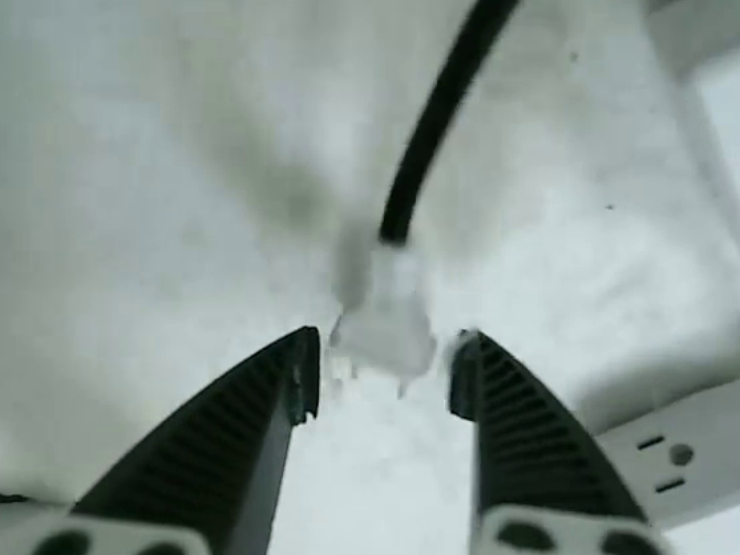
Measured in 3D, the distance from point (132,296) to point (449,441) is 9.2 centimeters.
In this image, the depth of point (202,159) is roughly 12.4 centimeters.
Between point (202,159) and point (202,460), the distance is 6.2 centimeters.
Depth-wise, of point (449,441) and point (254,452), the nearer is point (254,452).
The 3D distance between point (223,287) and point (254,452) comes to 5.7 centimeters.
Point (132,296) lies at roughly 14.7 centimeters from the camera.
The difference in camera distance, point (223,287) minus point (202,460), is 5.1 centimeters.
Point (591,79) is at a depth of 10.9 centimeters.
